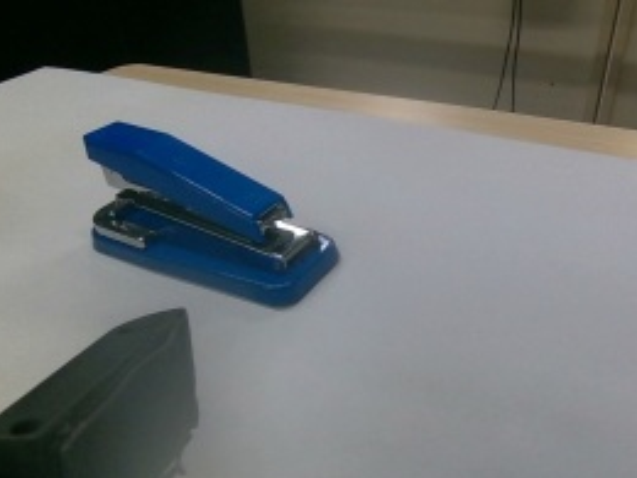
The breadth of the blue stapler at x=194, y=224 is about 5.7 cm.
